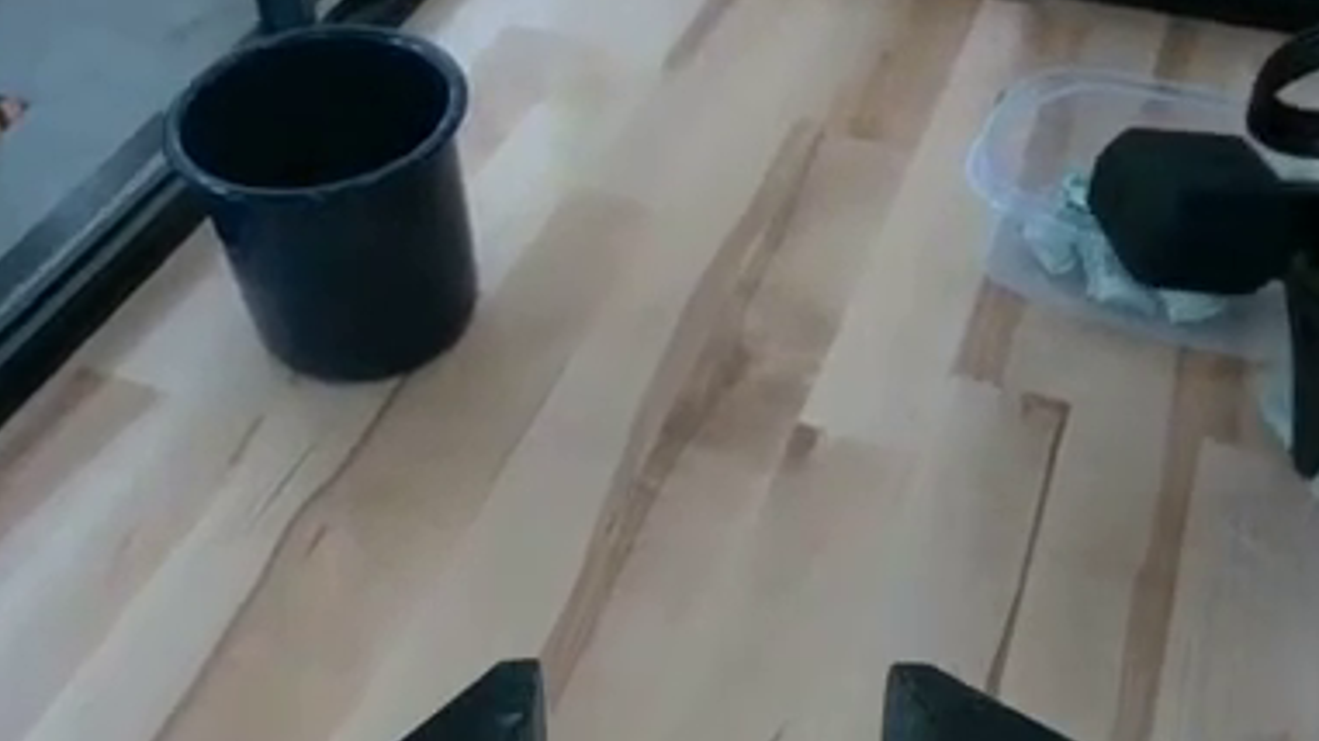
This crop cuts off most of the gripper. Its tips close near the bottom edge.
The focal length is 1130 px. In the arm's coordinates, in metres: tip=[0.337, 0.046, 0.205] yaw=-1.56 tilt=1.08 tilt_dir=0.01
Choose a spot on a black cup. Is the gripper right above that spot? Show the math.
Black cup: pixel (316, 122)
Spot straight below the gripper: below the image
Error right in the image ~ -0.125 m
Error up in the image ~ 0.334 m
Image right, in the arm's axes = (cos(yaw), sin(yaw)) = (cos(-1.56), sin(-1.56)) = (0.011, -1.000)
Image up, in the arm's axes = (-sin(yaw), cos(yaw)) = (1.000, 0.011)
Move = error right * image right + error up * image up = -0.125 * (0.011, -1.000) + 0.334 * (1.000, 0.011) = (0.333, 0.129) m
New position = tip + move = (0.337, 0.046) + (0.333, 0.129) = (0.670, 0.175) m
Distance to move = sqrt(0.333**2 + 0.129**2) = 0.357 m
Lined up (within 0.02 m)? 0.357 >= 0.02, so no
